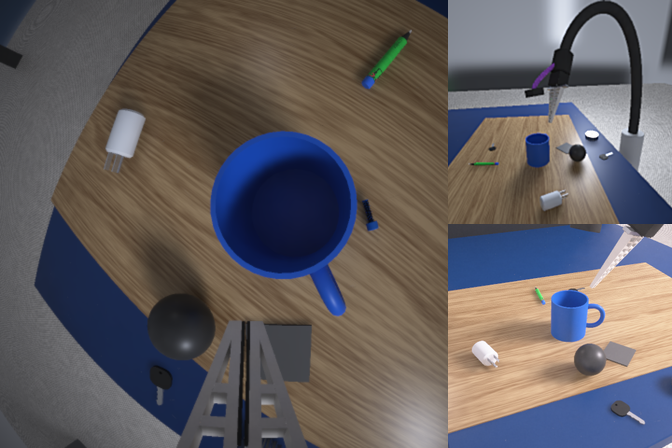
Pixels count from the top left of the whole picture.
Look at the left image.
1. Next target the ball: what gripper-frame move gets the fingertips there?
4.7 cm to the left / 7.3 cm down / 5.9 cm forward.
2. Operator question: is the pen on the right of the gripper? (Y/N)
Y.
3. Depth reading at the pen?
Around 17.5 cm.
